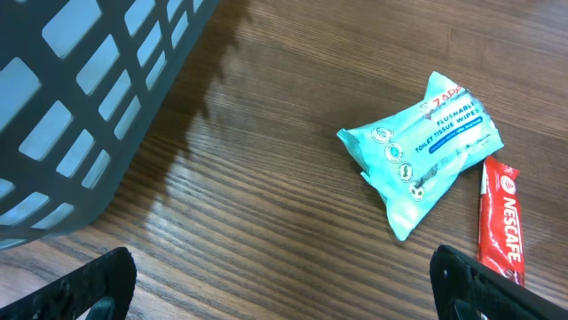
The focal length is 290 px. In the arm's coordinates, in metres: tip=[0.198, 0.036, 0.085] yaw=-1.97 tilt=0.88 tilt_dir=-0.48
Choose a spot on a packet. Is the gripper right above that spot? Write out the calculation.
Packet: pixel (414, 148)
Going straight down, the gripper lands at: (267, 274)
Error right in the image ~ 0.097 m
Error up in the image ~ 0.081 m
Image right, in the arm's axes = (cos(yaw), sin(yaw)) = (cos(-1.97), sin(-1.97)) = (-0.389, -0.921)
Image up, in the arm's axes = (-sin(yaw), cos(yaw)) = (0.921, -0.389)
Move = error right * image right + error up * image up = 0.097 * (-0.389, -0.921) + 0.081 * (0.921, -0.389) = (0.037, -0.121) m
New position = tip + move = (0.198, 0.036) + (0.037, -0.121) = (0.235, -0.085) m
Distance to move = sqrt(0.037**2 + (-0.121)**2) = 0.127 m
Lined up (within 0.02 m)? 0.127 >= 0.02, so no
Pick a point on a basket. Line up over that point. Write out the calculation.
Basket: pixel (93, 52)
Going straight down, the gripper lands at: (267, 274)
Error right in the image ~ -0.079 m
Error up in the image ~ 0.079 m
Image right, in the arm's axes = (cos(yaw), sin(yaw)) = (cos(-1.97), sin(-1.97)) = (-0.389, -0.921)
Image up, in the arm's axes = (-sin(yaw), cos(yaw)) = (0.921, -0.389)
Move = error right * image right + error up * image up = -0.079 * (-0.389, -0.921) + 0.079 * (0.921, -0.389) = (0.103, 0.042) m
New position = tip + move = (0.198, 0.036) + (0.103, 0.042) = (0.301, 0.078) m
Distance to move = sqrt(0.103**2 + 0.042**2) = 0.111 m
Lined up before moving (within 0.02 m)? 0.111 >= 0.02, so no
